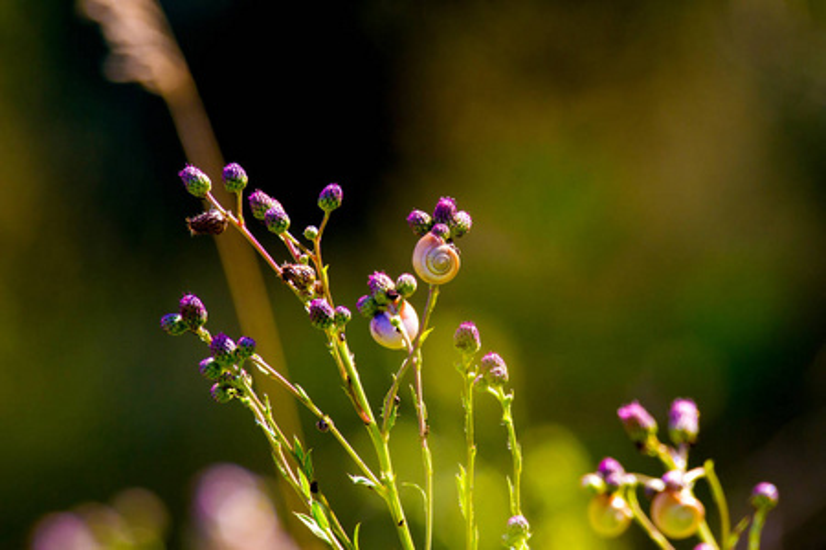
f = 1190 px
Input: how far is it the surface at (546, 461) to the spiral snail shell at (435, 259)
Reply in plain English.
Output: Close to 14.7 cm.
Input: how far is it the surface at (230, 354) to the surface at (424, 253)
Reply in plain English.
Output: Close to 6.2 cm.
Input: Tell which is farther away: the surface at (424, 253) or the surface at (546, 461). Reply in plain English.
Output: My answer is the surface at (546, 461).
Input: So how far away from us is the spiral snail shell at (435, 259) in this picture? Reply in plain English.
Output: Roughly 32.7 cm.
